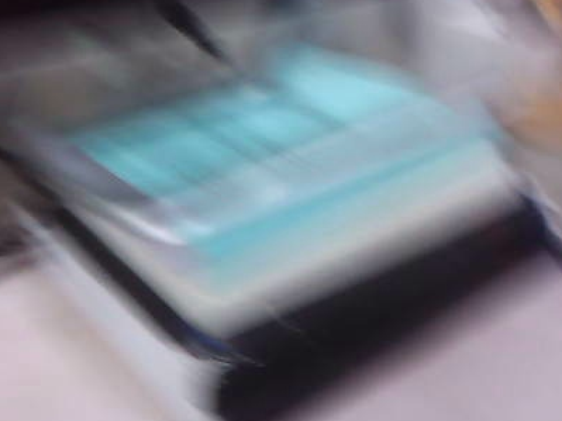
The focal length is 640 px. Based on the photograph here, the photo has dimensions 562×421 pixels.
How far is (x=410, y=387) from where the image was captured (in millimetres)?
336

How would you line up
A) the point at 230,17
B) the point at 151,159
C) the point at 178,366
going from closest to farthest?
the point at 178,366 < the point at 151,159 < the point at 230,17

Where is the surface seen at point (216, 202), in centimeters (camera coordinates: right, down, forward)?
(-3.1, -0.4, 30.2)

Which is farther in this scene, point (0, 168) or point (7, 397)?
point (0, 168)

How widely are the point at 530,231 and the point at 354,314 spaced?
160 millimetres

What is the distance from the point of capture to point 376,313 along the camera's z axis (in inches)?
14.07

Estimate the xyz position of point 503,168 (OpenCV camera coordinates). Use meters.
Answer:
(0.149, -0.028, 0.438)

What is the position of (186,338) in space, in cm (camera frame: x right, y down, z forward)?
(-4.4, 6.0, 29.5)

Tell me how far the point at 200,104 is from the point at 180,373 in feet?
0.602

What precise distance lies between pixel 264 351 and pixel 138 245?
0.265 feet

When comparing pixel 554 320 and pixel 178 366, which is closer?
pixel 178 366

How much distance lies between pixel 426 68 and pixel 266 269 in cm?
35.9

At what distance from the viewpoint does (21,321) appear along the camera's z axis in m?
0.375

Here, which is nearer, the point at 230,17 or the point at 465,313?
the point at 465,313

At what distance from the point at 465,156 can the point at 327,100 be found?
97 millimetres

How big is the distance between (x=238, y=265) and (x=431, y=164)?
153 mm

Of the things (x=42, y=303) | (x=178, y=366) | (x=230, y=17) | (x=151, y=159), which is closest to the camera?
(x=178, y=366)

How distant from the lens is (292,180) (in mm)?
329

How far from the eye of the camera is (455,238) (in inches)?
15.70

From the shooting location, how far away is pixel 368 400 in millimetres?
329

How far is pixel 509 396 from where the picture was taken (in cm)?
33.4

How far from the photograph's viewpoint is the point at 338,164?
0.349 metres

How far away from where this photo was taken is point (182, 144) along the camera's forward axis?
355mm
